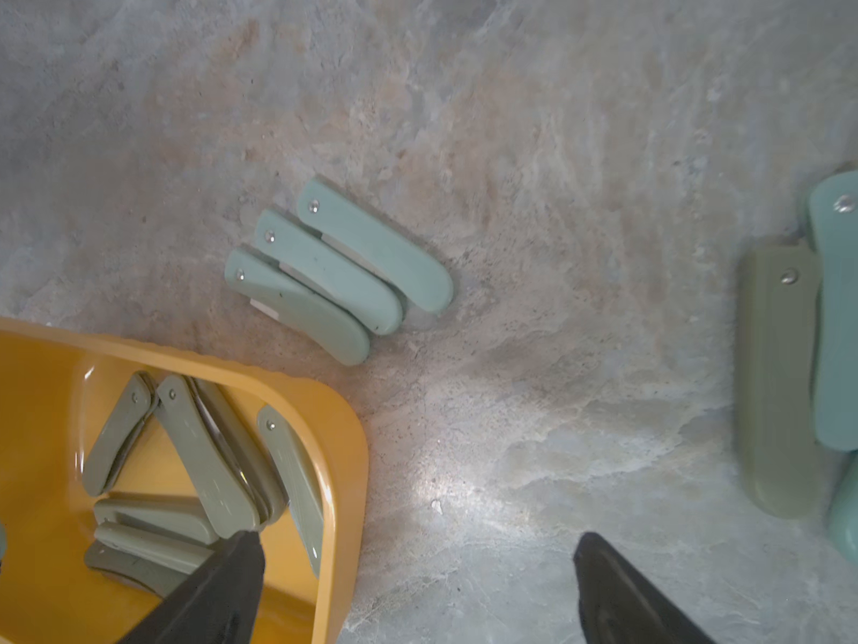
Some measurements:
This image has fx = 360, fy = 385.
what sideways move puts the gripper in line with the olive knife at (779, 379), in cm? Right by 14.1 cm.
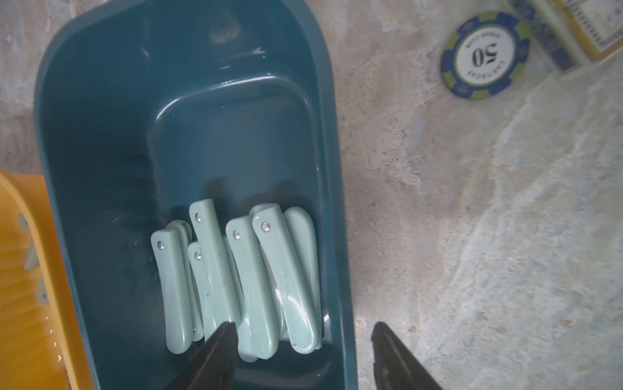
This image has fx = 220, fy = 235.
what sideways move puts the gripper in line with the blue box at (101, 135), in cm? Left by 14.5 cm.
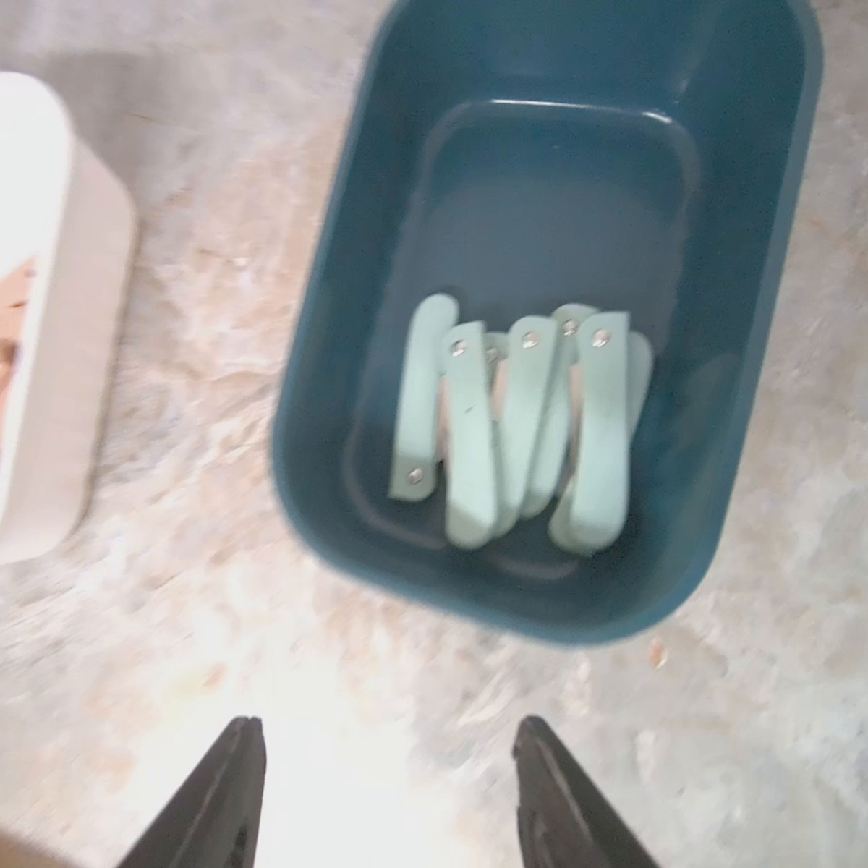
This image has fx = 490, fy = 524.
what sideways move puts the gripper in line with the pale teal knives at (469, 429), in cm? Right by 3.7 cm.
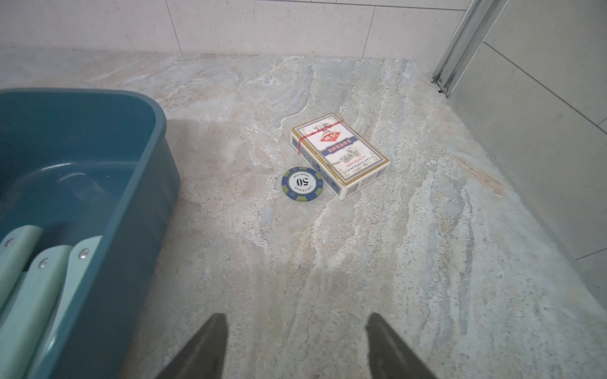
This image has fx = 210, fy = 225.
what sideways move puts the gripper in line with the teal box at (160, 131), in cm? Left by 9.5 cm.
